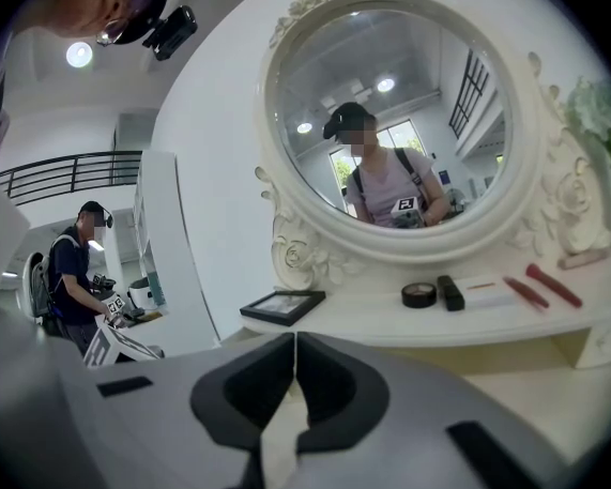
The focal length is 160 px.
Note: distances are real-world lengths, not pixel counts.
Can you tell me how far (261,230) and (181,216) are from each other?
0.880 meters

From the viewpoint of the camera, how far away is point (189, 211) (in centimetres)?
85.0

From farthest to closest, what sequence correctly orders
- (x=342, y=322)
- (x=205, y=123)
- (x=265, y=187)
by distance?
(x=205, y=123)
(x=265, y=187)
(x=342, y=322)

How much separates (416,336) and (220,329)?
111.1cm

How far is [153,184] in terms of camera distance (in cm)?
79.8

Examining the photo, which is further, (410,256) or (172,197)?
(172,197)

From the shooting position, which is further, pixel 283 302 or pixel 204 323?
pixel 204 323

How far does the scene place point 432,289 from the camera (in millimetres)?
185

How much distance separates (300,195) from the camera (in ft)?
1.000

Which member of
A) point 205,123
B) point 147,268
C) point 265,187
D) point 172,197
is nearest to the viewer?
point 265,187

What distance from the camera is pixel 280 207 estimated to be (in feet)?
1.152

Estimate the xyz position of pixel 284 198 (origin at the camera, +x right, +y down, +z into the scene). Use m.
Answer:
(-0.045, -0.098, 0.337)

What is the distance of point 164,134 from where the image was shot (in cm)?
115.2

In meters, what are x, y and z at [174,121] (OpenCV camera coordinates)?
(-1.045, -1.023, 0.905)

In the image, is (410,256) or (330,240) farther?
(330,240)

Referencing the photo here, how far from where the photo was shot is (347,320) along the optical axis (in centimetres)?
21.9

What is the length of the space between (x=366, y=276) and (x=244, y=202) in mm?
432

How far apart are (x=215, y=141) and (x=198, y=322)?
3.568 ft

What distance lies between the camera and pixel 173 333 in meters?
0.761

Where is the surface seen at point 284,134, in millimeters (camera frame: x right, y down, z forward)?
(-47, -257, 334)

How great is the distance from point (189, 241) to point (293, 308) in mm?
1006

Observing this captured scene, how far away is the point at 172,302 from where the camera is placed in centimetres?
80.3

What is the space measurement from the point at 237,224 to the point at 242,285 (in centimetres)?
24.5
